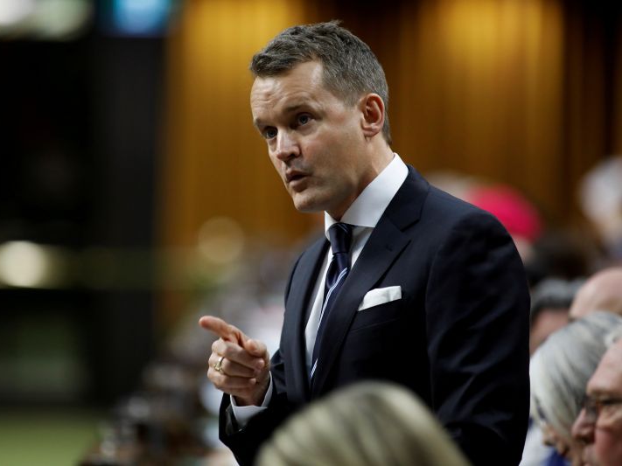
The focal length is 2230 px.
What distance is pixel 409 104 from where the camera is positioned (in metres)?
24.7

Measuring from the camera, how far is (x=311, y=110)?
381 cm

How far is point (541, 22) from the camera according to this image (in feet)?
80.3

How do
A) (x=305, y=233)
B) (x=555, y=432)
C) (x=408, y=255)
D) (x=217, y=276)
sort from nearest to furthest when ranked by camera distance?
1. (x=408, y=255)
2. (x=555, y=432)
3. (x=217, y=276)
4. (x=305, y=233)

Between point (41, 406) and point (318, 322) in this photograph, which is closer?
point (318, 322)

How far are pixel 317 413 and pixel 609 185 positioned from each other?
1776 cm

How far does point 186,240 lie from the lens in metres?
24.4

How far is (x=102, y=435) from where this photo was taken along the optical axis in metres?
7.15

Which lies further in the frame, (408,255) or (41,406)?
(41,406)

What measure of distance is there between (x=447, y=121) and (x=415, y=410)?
22681 millimetres

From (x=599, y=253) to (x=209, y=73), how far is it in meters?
9.61

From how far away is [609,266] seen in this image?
11.8 metres

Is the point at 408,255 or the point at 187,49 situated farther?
the point at 187,49

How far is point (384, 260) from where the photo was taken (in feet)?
12.7

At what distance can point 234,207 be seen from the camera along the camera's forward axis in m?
24.7

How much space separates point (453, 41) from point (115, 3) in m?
3.89

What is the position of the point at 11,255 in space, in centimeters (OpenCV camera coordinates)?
(-312, 24, 2325)

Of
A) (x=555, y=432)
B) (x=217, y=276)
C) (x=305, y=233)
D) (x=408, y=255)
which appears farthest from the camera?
(x=305, y=233)

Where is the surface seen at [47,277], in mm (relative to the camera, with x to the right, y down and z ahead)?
(-2764, 468, 23395)

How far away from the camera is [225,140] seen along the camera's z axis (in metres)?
24.4

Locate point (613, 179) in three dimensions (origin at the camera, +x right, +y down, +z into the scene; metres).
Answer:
(2.69, -0.47, 19.86)

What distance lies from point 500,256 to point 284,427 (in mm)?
1463

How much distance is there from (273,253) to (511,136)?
3.94 m
